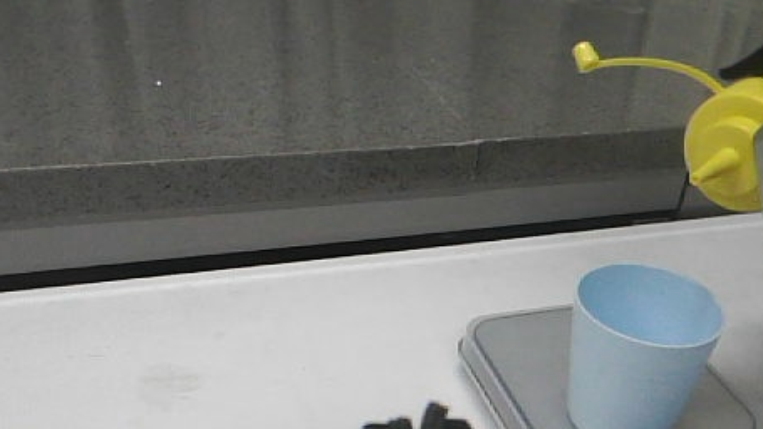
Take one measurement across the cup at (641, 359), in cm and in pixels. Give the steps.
True size ~ 6.5 cm
Edges: (571, 345), (701, 371)
Size in the image = sqrt((701 - 571)**2 + (371 - 345)**2) = 133 px
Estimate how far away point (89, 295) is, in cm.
60.7
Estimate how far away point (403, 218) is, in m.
0.685
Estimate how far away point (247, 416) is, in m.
0.510
